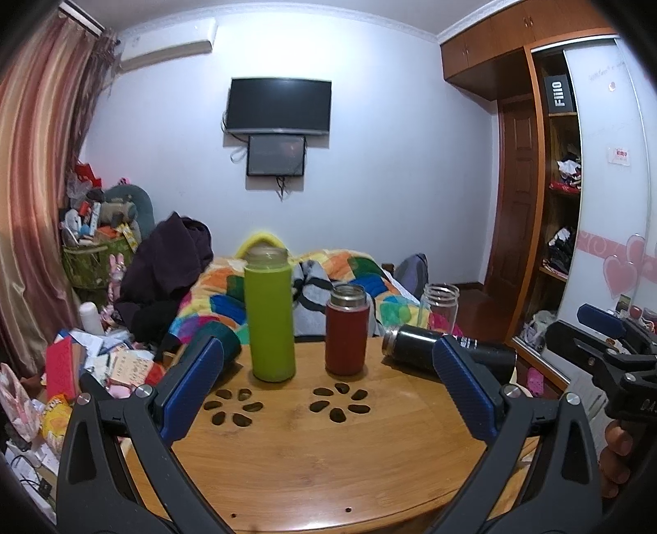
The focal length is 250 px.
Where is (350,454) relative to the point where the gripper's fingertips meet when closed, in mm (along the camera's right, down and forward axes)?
(22, 159, 75)

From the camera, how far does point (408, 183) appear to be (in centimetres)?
193.5

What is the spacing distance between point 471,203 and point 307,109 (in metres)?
1.718

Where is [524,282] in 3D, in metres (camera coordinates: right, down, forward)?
(1.212, 0.106, 1.220)

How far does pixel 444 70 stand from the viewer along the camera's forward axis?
1662 millimetres

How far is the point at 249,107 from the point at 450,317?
1.779m

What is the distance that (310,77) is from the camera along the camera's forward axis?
1.521 m

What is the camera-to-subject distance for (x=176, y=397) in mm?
64

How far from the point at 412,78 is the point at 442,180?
0.979 metres

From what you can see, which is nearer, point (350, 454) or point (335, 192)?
point (350, 454)

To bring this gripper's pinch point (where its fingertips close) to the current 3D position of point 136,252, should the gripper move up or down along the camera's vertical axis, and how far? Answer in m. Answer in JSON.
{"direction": "up", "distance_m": 0.092}

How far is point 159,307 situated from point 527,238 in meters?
2.603

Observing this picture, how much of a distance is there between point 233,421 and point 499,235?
2658mm

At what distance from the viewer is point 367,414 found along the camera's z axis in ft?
0.872

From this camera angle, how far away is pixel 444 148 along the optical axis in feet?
6.261

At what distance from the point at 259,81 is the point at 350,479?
2020 mm

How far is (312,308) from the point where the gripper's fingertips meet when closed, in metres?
0.494

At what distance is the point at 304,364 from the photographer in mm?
370

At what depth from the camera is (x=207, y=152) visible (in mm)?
1546

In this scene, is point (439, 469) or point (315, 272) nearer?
point (439, 469)

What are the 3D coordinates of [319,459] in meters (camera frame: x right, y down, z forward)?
(-0.009, 0.195, 0.199)

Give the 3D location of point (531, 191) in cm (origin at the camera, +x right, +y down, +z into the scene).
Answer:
(180.4, -65.9, 163.4)

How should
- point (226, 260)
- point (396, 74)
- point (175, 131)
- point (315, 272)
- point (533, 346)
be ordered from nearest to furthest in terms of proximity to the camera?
1. point (315, 272)
2. point (226, 260)
3. point (533, 346)
4. point (175, 131)
5. point (396, 74)

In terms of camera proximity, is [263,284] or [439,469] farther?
[263,284]

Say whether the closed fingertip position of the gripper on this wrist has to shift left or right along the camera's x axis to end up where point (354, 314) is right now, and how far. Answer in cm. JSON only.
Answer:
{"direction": "right", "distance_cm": 3.4}

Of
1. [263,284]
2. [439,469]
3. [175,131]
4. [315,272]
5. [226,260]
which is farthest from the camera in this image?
[175,131]

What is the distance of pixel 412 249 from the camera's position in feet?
6.939
